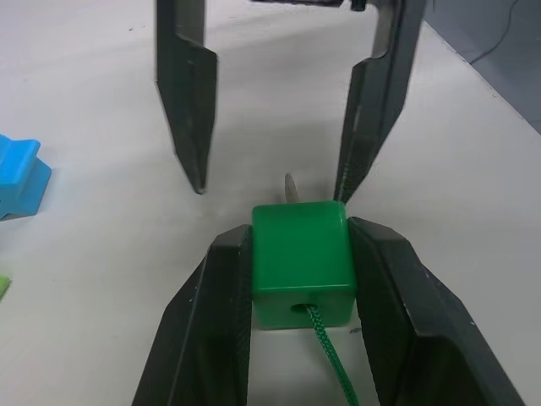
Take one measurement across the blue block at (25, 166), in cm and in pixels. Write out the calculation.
Physical span ~ 3.4 cm
Edges: (25, 140), (25, 215)
Span in pixels = 215 - 140 = 75 px
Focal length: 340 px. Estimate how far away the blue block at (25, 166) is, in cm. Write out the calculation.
Distance = focal length * physical span / span in pixels = 340 * 3.4 / 75 = 15.4 cm
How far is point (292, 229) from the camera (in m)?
0.092
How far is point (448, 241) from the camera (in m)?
0.117
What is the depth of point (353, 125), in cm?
9.9
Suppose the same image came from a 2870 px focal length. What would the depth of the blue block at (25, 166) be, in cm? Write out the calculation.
Distance = focal length * physical span / span in pixels = 2870 * 3.4 / 75 = 130.1 cm
